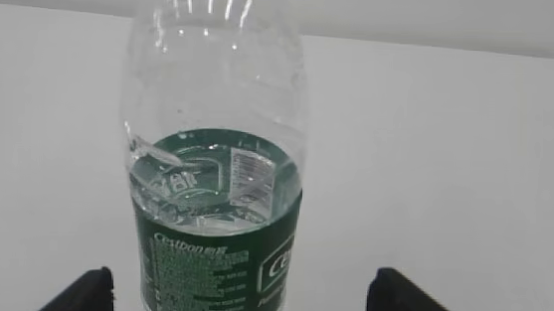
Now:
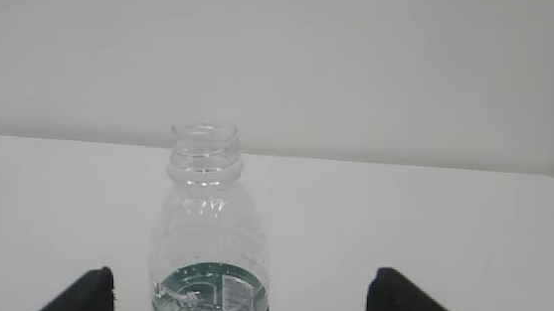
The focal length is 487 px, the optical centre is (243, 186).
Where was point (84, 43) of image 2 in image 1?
out of view
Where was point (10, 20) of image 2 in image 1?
out of view
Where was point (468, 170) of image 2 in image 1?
[523, 56]
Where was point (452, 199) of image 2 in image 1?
[505, 87]
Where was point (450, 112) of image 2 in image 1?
out of view
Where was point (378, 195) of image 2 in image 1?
[416, 80]
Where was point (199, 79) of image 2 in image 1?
out of view
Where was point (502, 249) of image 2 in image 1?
out of view
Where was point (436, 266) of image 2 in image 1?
[491, 162]
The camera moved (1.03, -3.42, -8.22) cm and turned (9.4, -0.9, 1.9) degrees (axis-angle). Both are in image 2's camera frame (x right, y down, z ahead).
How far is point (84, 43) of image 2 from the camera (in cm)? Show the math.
Match in image 1: out of view, so can't triangulate
Depth by eye ≈ 52.5 cm
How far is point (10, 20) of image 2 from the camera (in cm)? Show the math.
Match in image 1: out of view, so can't triangulate
Depth by eye ≈ 52.2 cm
